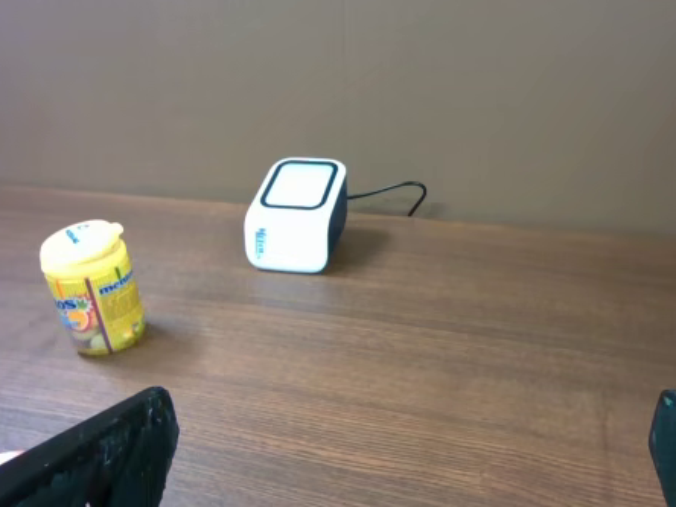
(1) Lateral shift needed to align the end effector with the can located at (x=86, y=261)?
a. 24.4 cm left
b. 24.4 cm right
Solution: a.
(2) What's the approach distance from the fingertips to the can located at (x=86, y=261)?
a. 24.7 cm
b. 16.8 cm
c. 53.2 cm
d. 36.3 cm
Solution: a.
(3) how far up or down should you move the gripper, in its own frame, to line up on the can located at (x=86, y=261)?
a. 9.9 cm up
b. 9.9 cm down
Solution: b.
